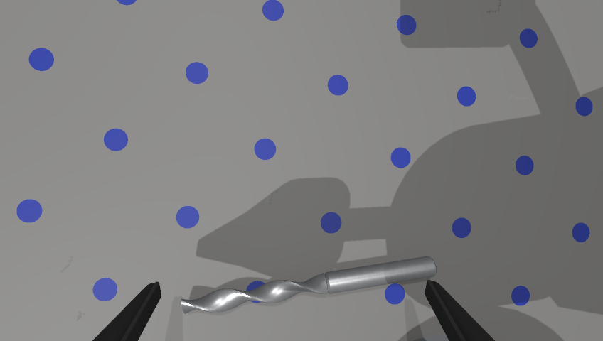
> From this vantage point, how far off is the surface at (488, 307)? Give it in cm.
13.3 centimetres
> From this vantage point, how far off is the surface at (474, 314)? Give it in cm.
13.3 centimetres
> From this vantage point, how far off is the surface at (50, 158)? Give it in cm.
11.6 centimetres
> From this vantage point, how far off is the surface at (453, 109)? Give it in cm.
13.4 centimetres
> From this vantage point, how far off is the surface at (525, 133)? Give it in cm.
13.7 centimetres
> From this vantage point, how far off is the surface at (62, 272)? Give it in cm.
11.6 centimetres
